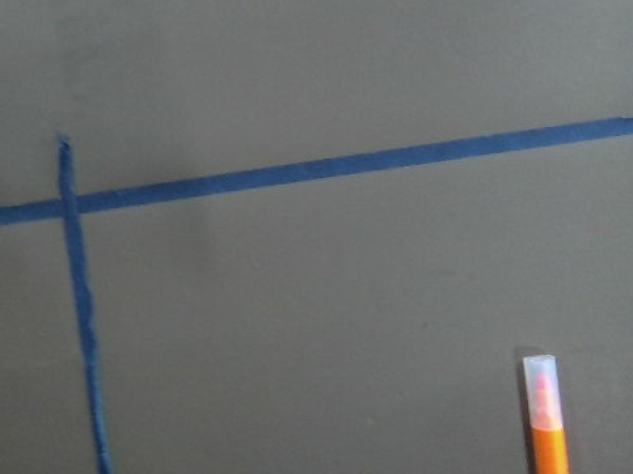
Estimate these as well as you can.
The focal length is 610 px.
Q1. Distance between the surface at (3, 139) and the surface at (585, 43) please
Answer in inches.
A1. 12.1 inches

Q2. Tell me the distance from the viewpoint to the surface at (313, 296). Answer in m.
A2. 0.320 meters

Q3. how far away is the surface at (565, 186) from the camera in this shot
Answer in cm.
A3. 31.8 centimeters

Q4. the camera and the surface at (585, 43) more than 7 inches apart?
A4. Yes

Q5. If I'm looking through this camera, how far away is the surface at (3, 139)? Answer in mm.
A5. 318 millimeters

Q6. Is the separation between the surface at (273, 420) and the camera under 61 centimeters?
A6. Yes

